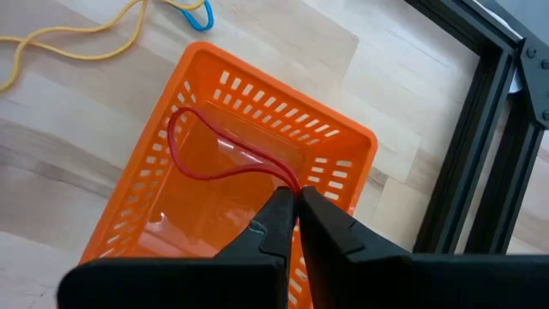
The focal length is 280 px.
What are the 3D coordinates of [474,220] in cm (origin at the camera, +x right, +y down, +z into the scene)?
(17.3, 5.7, 23.6)

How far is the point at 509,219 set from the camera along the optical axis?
236mm

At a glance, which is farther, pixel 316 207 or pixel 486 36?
pixel 486 36

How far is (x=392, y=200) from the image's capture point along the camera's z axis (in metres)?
0.226

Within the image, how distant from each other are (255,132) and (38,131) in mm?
129

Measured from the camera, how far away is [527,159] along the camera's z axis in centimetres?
24.3

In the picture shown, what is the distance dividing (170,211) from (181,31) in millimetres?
118

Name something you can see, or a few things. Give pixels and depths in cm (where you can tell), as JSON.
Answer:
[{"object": "red rubber band", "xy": [219, 159]}, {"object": "orange basket", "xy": [257, 112], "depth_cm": 17.7}]

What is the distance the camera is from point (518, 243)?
0.248 m

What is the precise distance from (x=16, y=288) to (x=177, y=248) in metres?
0.089

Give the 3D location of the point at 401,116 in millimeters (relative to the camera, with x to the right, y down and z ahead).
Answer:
(105, -30, 228)

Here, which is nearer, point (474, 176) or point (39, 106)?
point (39, 106)

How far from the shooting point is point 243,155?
0.190m

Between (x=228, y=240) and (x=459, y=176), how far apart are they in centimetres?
19.1

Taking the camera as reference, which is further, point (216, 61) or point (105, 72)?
point (105, 72)

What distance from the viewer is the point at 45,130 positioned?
0.534 feet

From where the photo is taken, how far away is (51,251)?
16.3cm

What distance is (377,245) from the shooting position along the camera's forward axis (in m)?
0.063
